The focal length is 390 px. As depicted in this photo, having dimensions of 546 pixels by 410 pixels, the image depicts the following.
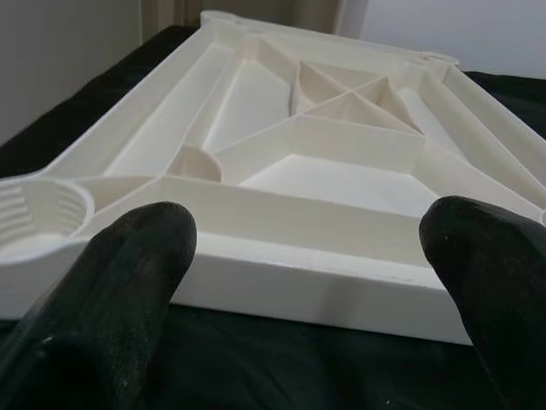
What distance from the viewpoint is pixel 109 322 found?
0.06 metres

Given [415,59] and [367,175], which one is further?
[415,59]

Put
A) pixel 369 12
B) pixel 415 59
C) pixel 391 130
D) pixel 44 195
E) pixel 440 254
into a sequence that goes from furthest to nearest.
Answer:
pixel 369 12
pixel 415 59
pixel 391 130
pixel 44 195
pixel 440 254

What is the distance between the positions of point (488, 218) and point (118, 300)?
0.07 meters

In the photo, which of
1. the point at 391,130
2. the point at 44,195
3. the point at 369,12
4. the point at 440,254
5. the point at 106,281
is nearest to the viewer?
the point at 106,281

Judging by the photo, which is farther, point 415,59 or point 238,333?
point 415,59

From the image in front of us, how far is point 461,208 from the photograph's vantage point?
86 millimetres

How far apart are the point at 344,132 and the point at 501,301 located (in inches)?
6.71

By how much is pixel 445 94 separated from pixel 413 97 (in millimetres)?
51

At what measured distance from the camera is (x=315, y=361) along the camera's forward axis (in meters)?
0.15

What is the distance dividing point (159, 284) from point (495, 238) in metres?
0.07

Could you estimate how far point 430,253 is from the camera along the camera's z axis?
0.315 ft

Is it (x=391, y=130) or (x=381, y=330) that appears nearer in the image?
(x=381, y=330)

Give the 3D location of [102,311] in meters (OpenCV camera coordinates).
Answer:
(-0.026, 0.016, 0.060)

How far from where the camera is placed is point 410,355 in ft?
0.51

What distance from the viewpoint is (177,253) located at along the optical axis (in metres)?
0.09

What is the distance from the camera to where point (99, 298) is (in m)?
0.06

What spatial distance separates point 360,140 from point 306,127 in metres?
0.04

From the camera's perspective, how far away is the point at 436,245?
0.09 m

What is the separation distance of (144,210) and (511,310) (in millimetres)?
76

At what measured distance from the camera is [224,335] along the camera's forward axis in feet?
0.49

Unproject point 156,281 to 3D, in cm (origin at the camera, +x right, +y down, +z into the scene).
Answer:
(-2.3, 1.5, 7.7)

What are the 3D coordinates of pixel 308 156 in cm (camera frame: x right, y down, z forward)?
(2.2, -3.0, 24.4)
